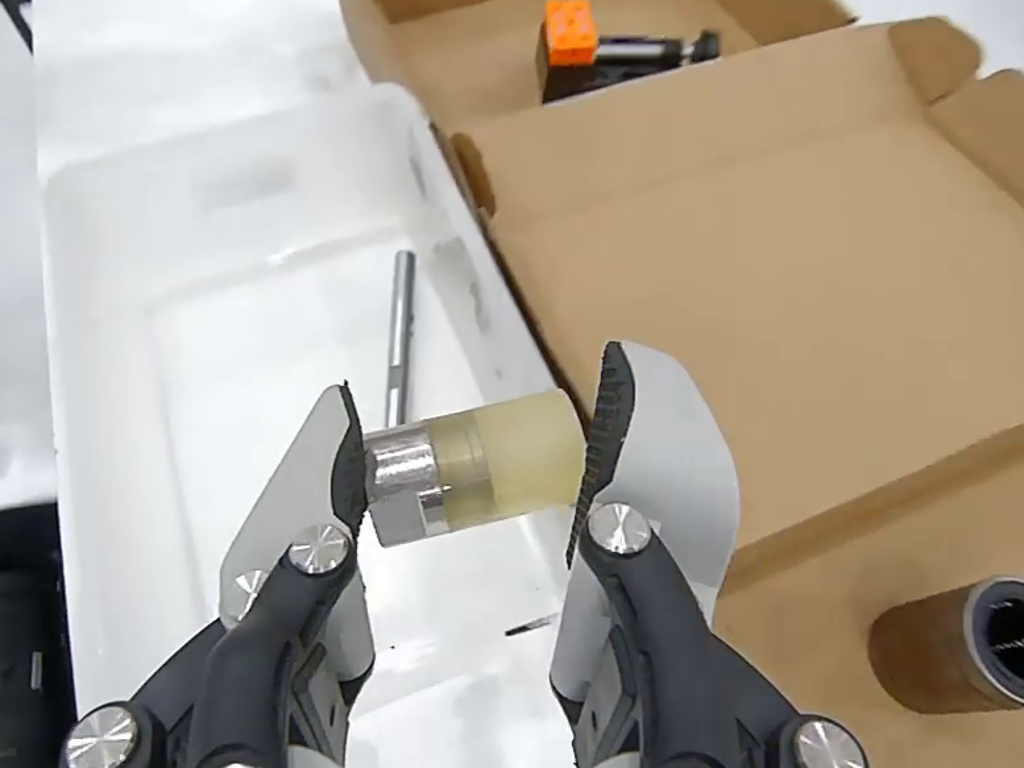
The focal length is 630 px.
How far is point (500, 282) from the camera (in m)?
0.288
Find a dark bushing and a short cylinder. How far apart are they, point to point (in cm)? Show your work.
Dark bushing: at (981, 639), depth ~ 23.8 cm
Short cylinder: at (472, 481), depth ~ 12.0 cm
Offset in the image plane ~ 21.9 cm
Depth offset = 23.8 - 12.0 = 11.8 cm
Distance = sqrt(offset in the image plane**2 + depth offset**2) = sqrt(21.9**2 + 11.8**2) = 24.9 cm
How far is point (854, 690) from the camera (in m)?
0.293
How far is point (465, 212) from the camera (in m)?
0.313
